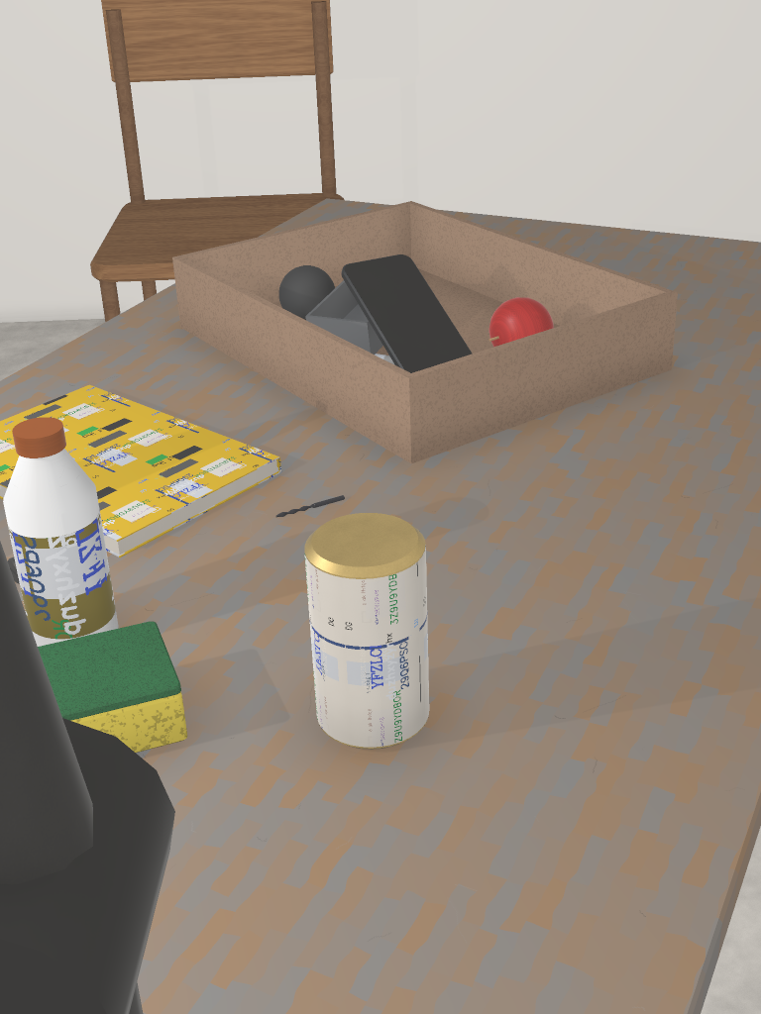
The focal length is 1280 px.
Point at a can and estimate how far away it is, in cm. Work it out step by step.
Position in the image: (369, 629)
Endpoints: (364, 513), (371, 748)
Size in pixels = sqrt((371 - 364)^2 + (748 - 513)^2) = 235 px
Real size: about 13.3 cm
Depth = focal length * real size / size in pixels = 1280 * 13.3 / 235 = 72.4 cm
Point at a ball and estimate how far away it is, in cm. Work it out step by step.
Position in the image: (304, 289)
Endpoints: (286, 274), (318, 303)
Size in pixels = sqrt((318 - 286)^2 + (303 - 274)^2) = 43 px
Real size: about 4.4 cm
Depth = focal length * real size / size in pixels = 1280 * 4.4 / 43 = 131.0 cm
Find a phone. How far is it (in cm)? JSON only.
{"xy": [404, 312], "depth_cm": 117.3}
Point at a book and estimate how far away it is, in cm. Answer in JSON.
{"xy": [144, 463], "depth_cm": 102.4}
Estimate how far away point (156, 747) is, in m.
0.74
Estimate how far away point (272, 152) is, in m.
3.09
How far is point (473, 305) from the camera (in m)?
1.34
